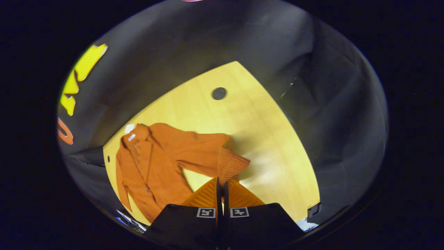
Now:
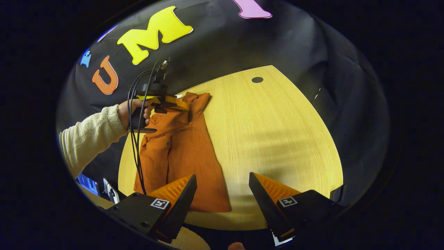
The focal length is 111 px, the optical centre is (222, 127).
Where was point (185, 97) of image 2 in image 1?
[137, 134]
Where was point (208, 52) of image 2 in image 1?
[142, 67]
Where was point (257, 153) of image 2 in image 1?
hidden
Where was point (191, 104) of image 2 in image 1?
[147, 143]
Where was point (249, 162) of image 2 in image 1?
hidden
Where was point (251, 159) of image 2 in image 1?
hidden
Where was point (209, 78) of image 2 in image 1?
[156, 96]
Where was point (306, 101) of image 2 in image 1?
[290, 127]
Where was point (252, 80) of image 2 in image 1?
[212, 94]
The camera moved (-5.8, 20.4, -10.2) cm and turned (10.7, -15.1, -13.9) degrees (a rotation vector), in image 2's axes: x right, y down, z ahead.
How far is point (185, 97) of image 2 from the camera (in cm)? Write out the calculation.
In image 1: (137, 134)
Lens distortion: too large to triangulate
Depth ≈ 56.3 cm
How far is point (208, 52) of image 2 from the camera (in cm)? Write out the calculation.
In image 1: (142, 67)
Lens distortion: too large to triangulate
Depth ≈ 42.0 cm
